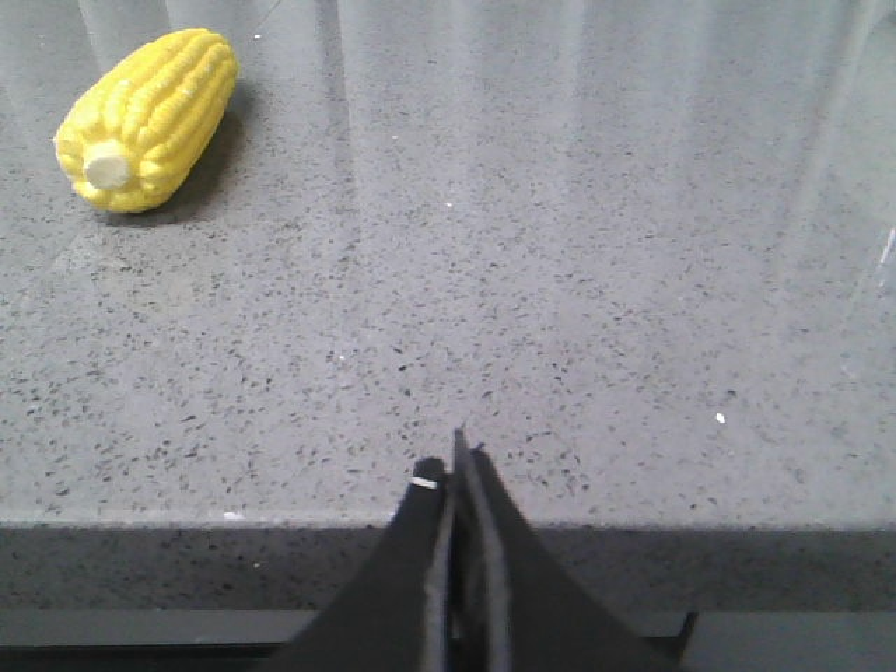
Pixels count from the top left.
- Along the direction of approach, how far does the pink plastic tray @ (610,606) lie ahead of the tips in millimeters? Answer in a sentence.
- I can't tell, because I don't see any pink plastic tray.
